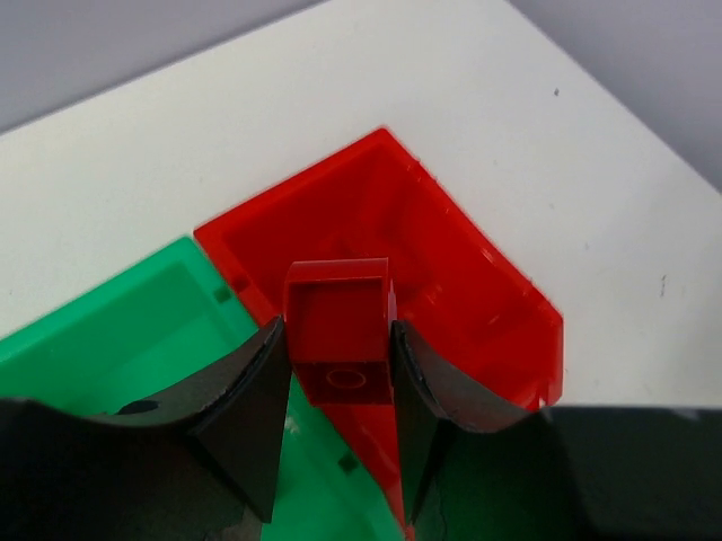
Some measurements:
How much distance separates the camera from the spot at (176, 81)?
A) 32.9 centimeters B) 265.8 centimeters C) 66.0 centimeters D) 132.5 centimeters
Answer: A
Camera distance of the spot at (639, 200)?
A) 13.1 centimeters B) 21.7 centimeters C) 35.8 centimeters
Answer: C
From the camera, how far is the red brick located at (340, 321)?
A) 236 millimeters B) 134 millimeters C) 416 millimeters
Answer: B
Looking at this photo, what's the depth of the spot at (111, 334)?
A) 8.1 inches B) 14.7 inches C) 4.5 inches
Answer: A
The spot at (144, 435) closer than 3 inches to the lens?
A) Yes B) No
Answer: A
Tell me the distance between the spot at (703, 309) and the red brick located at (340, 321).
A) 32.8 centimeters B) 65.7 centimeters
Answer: A
